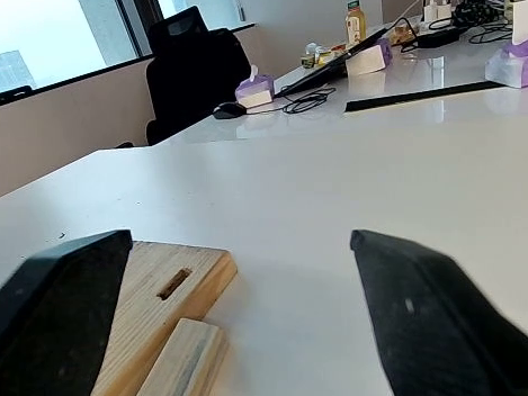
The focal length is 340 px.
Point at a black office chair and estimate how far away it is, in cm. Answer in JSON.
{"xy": [193, 65], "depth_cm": 157.2}
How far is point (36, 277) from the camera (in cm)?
6.9
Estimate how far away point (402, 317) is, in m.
0.075
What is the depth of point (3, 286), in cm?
6.8
